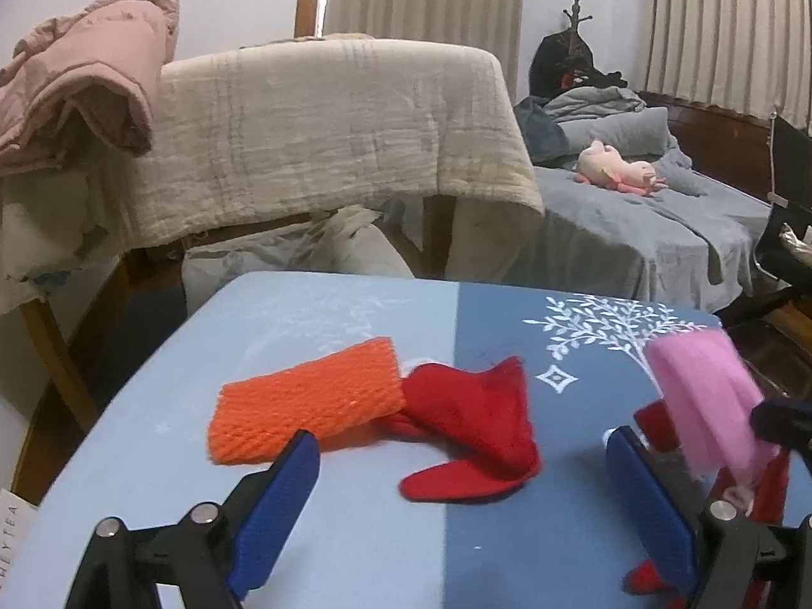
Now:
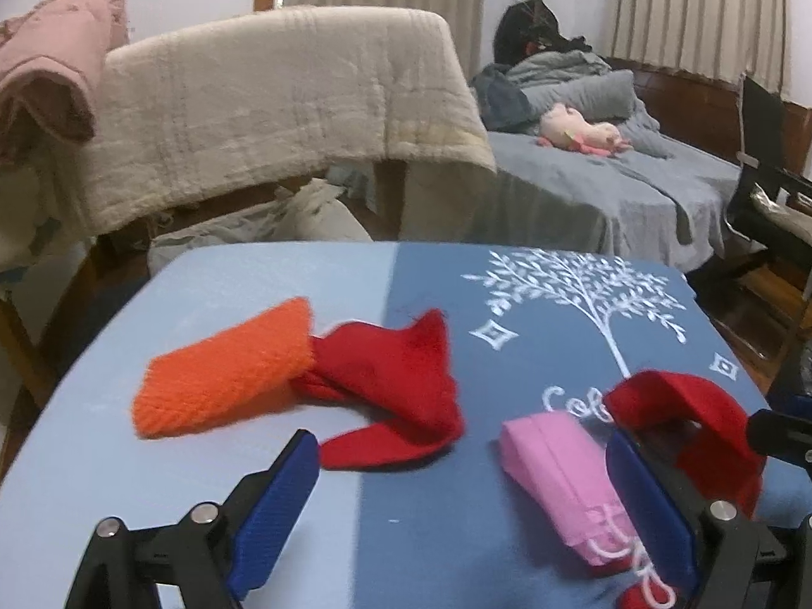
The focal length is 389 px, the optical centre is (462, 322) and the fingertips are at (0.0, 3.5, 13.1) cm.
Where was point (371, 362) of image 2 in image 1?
[454, 403]
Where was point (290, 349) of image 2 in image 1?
[380, 388]
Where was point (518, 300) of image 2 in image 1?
[575, 345]
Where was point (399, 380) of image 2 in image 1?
[481, 421]
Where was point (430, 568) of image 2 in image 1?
[510, 590]
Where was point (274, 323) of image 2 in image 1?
[359, 361]
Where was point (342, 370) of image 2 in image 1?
[426, 409]
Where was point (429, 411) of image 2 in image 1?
[510, 450]
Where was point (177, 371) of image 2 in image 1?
[256, 400]
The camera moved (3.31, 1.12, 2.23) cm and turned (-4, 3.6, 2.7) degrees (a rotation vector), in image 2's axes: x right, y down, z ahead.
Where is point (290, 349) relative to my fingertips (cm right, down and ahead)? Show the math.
Same point in image 1: (380, 388)
Lens distortion: too large to triangulate
Estimated depth ~ 19.4 cm
Right of the camera ~ -9.2 cm
Down from the camera ~ 1.4 cm
From the fingertips = (right, down, depth) - fingertips = (-9.2, 1.4, 19.4) - (0.0, 3.5, 13.1) = (-9.2, -2.1, 6.3) cm
Would closing now pinch that exact spot? no
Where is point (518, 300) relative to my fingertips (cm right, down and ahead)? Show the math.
Same point in image 1: (575, 345)
Lens distortion: too large to triangulate
Estimated depth ~ 31.9 cm
Right of the camera = (x - centre x) * depth / focal length = (518 - 462) * 31.9 / 389 = 4.6 cm
Down from the camera = (y - centre y) * depth / focal length = (300 - 322) * 31.9 / 389 = -1.8 cm
From the fingertips = (right, down, depth) - fingertips = (4.6, -1.8, 31.9) - (0.0, 3.5, 13.1) = (4.6, -5.3, 18.8) cm
Would closing now pinch that exact spot? no
